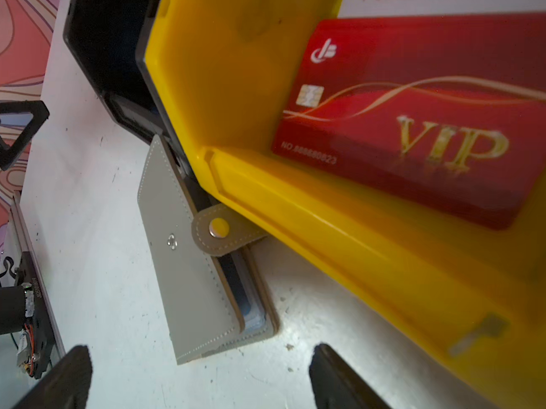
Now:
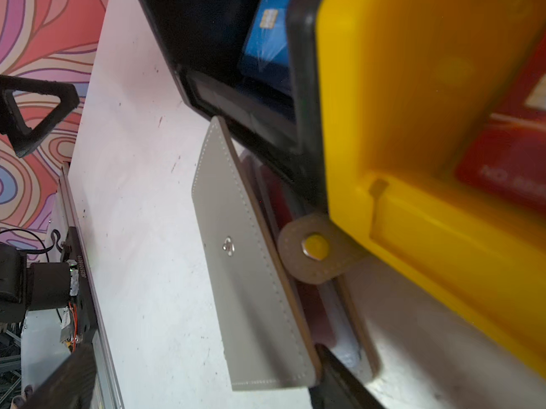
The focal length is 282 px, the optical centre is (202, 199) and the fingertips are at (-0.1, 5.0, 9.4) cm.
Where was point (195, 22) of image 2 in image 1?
[112, 57]
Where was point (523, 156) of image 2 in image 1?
[297, 133]
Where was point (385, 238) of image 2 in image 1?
[227, 192]
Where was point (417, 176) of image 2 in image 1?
[238, 149]
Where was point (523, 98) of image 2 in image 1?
[295, 100]
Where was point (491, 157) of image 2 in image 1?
[286, 136]
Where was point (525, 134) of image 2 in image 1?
[298, 120]
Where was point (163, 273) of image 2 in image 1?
[110, 270]
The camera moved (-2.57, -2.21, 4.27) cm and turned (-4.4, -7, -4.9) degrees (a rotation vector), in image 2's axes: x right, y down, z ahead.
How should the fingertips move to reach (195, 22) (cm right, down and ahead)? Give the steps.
Match in image 1: (112, 57)
Lens distortion: small
Corrected for the turn = (112, 57) rotated by (4.4, 7, 4.9) degrees = (159, 27)
Parallax in x = 159 - 195 = -36 px
Pixels from centre = 159 - 202 = -43 px
Depth = (focal length · move right - pixels from centre · move ahead) / parallax = (282 · (-2.57) - (-43) · 4.27) / (-36) = (-724.74 - (-183.61)) / (-36) = -541.13 / (-36) = 15.0 cm
Right of the camera ≈ -0.3 cm
Down from the camera ≈ -8.9 cm
Offset = (right, down, depth) - fingertips = (-0.3, -8.9, 15.0) - (-0.1, 5.0, 9.4) = (-0.2, -13.9, 5.6) cm
Would closing now pinch that exact spot? no
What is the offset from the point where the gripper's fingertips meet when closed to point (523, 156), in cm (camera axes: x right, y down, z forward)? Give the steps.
Match in image 1: (297, 133)
Lens distortion: small
Corrected for the turn = (297, 133) rotated by (4.4, 7, 4.9) degrees = (346, 116)
Parallax in x = 346 - 523 = -177 px
Pixels from centre = 346 - 202 = 144 px
Depth = (focal length · move right - pixels from centre · move ahead) / parallax = (282 · (-2.57) - 144 · 4.27) / (-177) = (-724.74 - 614.88) / (-177) = -1339.62 / (-177) = 7.6 cm
Right of the camera = (x - centre x) · depth / focal length = (523 - 202) · 7.6 / 282 = 8.7 cm
Down from the camera = (y - centre y) · depth / focal length = (156 - 199) · 7.6 / 282 = -1.2 cm
Offset = (right, down, depth) - fingertips = (8.7, -1.2, 7.6) - (-0.1, 5.0, 9.4) = (8.8, -6.2, -1.8) cm
Would closing now pinch that exact spot? no
